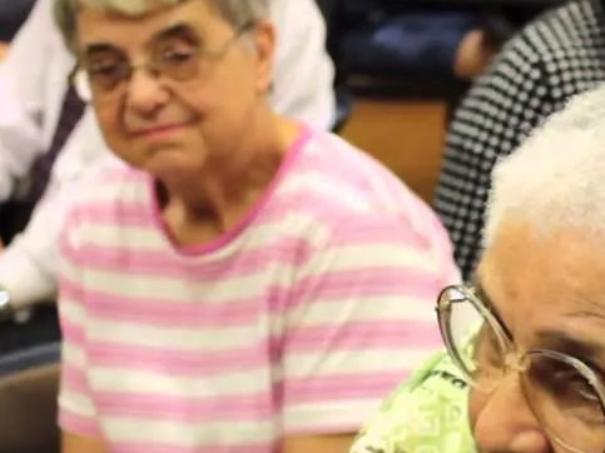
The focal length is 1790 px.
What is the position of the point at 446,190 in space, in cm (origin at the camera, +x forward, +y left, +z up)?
(273, -22, 6)

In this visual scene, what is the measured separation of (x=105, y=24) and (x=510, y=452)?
99cm

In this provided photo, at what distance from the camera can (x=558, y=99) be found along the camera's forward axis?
2.58m

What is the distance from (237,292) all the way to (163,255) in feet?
0.36

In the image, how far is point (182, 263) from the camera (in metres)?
2.05

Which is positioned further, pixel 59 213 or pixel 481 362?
pixel 59 213

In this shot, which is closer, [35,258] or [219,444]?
[219,444]

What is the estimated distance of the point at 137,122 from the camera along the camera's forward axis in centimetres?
205

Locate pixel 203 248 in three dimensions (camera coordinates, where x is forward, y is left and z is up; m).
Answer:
(2.03, 0.11, -0.02)

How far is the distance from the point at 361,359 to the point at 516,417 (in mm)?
733

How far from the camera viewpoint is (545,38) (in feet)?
8.76

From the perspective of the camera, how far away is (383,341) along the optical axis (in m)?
1.93

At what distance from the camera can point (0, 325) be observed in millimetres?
3276

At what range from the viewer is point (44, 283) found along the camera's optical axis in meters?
3.25

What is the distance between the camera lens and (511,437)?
3.94 ft

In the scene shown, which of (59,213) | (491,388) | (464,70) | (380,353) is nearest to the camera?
(491,388)

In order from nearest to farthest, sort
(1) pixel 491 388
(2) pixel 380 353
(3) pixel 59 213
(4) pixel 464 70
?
(1) pixel 491 388
(2) pixel 380 353
(3) pixel 59 213
(4) pixel 464 70

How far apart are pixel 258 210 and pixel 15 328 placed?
1.36m

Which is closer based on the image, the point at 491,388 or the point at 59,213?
the point at 491,388

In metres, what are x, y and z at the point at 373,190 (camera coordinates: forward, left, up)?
(2.02, -0.08, 0.04)

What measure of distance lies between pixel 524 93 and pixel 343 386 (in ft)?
2.74

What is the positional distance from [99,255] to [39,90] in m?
1.38

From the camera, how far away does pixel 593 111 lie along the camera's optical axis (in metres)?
1.21
